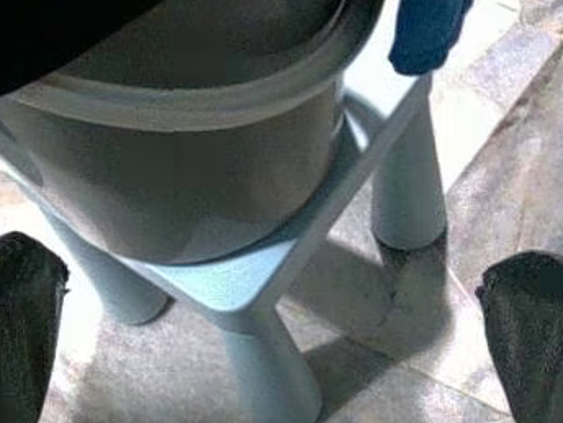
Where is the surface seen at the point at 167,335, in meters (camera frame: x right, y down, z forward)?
(-0.130, 0.142, 0.738)

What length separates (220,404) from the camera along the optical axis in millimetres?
692

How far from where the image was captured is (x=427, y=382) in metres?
0.678

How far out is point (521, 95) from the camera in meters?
0.836

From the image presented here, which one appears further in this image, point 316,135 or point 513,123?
point 513,123

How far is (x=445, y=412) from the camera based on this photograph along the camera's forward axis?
26.05 inches

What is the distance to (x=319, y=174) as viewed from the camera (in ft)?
1.524

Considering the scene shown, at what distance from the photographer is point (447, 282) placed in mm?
727

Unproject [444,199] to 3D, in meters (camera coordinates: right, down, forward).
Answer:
(0.177, -0.012, 0.737)

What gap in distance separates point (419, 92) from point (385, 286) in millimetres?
262

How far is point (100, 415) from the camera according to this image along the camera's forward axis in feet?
2.301

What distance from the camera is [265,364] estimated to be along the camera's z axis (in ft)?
1.831

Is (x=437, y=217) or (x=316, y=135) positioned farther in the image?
(x=437, y=217)

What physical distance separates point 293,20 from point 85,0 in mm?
117

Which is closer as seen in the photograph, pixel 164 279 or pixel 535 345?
pixel 535 345

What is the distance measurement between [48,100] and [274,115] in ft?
0.349

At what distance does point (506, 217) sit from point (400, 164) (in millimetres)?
189

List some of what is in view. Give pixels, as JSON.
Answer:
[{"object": "grey bucket", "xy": [192, 136]}]
